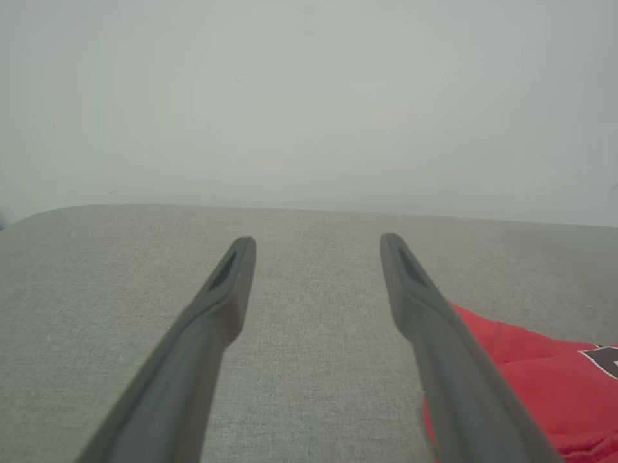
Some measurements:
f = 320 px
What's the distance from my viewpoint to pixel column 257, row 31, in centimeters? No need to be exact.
That's 52 centimeters.
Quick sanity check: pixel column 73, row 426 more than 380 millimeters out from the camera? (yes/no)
No.
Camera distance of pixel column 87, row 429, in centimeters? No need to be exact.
Around 21 centimeters.
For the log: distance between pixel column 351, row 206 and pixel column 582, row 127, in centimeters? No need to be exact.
It's about 52 centimeters.
